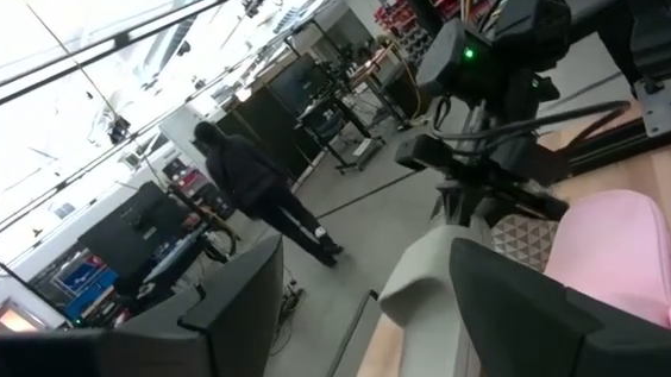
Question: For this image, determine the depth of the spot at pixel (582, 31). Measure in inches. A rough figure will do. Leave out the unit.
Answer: 32

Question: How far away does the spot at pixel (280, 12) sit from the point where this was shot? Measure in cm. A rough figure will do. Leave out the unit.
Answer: 478

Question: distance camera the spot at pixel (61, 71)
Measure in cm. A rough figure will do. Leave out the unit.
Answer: 234

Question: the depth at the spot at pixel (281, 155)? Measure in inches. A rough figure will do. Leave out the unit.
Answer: 197

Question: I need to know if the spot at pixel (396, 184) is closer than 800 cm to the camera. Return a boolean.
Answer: True

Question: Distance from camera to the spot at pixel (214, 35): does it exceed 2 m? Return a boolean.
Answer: True

